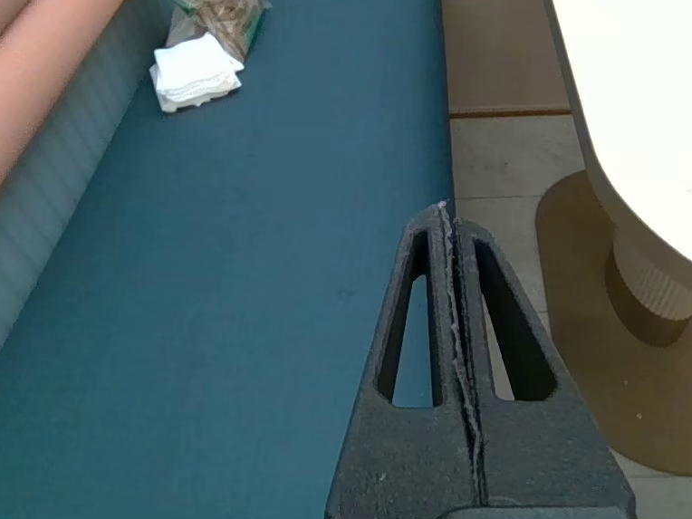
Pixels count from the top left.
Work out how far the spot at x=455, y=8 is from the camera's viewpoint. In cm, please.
137.8 centimetres
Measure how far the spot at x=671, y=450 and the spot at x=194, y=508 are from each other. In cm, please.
80.0 centimetres
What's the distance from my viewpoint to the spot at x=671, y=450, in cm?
95.1 centimetres
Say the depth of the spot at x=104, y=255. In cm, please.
75.5 centimetres
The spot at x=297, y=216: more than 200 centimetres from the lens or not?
no
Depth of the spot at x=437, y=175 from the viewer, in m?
0.780 metres
